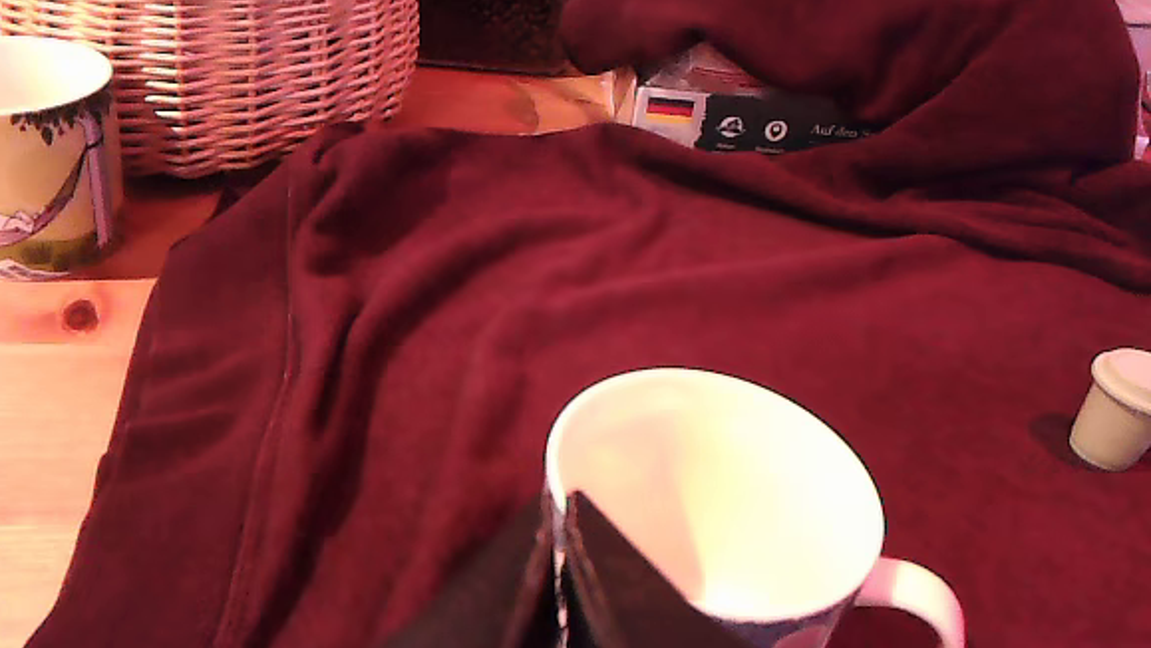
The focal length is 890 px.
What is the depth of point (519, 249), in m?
0.39
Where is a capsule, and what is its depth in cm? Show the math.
Pixel: (1122, 406)
Edges: (1110, 350), (1110, 470)
Size in the image = 470 - 350 = 120 px
Physical size: about 4.1 cm
Depth = focal length * physical size / size in the image = 890 * 4.1 / 120 = 30.4 cm
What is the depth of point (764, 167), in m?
0.45
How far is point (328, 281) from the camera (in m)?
0.36
